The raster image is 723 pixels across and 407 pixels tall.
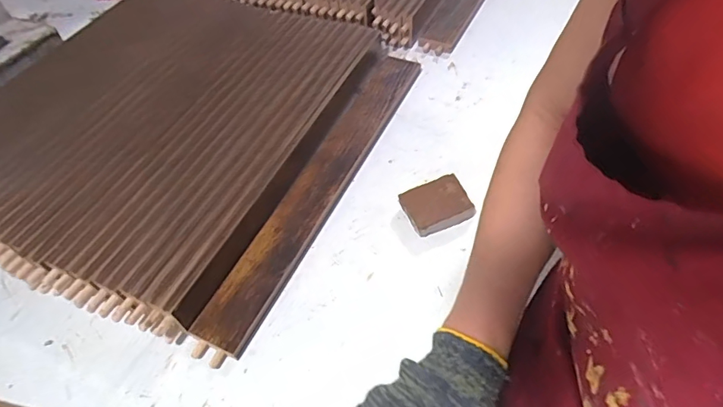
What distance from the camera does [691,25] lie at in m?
0.18

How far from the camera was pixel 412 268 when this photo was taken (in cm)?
47.8

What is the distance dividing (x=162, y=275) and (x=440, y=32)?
0.52 metres

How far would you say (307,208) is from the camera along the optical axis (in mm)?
510

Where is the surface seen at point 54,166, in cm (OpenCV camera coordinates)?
(-34.7, -4.1, 52.2)

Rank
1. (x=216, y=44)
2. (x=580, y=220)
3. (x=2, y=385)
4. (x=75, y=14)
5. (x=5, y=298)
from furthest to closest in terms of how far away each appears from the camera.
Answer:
(x=75, y=14) > (x=216, y=44) > (x=5, y=298) > (x=2, y=385) > (x=580, y=220)

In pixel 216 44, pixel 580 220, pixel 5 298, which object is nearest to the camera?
pixel 580 220

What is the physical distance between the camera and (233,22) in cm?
69.6

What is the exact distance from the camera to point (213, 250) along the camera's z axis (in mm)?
445

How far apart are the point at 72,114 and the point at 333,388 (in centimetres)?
46.1

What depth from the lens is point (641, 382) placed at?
209 mm

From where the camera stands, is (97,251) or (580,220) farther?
(97,251)

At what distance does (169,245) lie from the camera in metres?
0.45

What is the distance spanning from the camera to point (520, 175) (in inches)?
14.06

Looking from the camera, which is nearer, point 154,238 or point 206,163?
point 154,238

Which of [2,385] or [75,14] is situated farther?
[75,14]

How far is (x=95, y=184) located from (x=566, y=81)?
1.552ft

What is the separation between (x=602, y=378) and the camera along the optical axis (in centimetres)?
24.9

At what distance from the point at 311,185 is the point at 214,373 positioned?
221mm

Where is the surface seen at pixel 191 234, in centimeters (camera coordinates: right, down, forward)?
(-16.8, 3.1, 45.5)

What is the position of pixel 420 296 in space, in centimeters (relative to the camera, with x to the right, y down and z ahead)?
(5.8, 9.2, 45.9)

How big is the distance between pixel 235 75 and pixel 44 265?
307 millimetres

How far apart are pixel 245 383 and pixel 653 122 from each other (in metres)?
0.37
